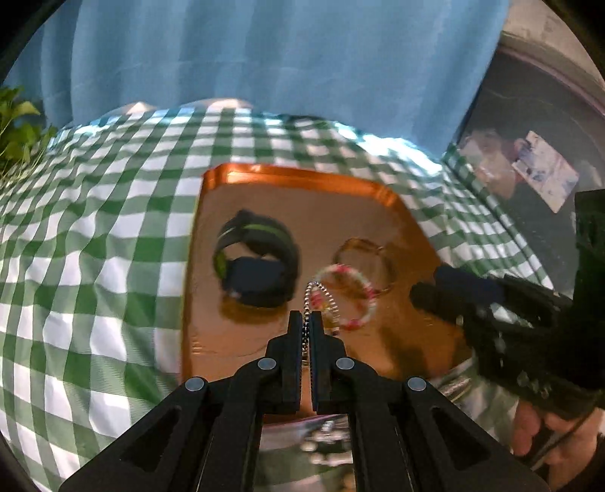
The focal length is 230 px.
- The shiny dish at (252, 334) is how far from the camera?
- It's 15cm away.
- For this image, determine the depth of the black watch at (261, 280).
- Depth: 15cm.
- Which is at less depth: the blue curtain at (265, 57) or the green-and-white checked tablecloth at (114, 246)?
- The nearer one is the green-and-white checked tablecloth.
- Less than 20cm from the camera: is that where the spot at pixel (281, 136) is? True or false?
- False
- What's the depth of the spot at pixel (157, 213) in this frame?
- Depth: 19cm.
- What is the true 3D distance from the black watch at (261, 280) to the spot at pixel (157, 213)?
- 13cm or so.
